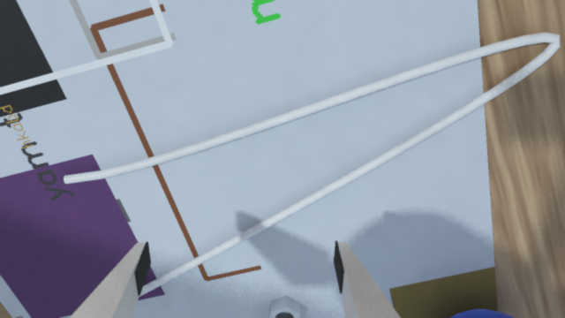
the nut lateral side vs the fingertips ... Right.
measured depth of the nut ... 24.8 centimeters.
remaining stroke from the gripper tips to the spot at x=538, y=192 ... 5.3 centimeters.
